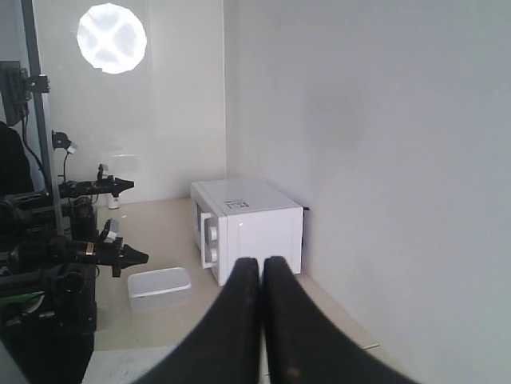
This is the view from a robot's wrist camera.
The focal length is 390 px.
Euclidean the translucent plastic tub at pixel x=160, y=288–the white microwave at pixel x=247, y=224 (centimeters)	32
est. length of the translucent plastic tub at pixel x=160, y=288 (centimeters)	18
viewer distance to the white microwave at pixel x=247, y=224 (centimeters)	124
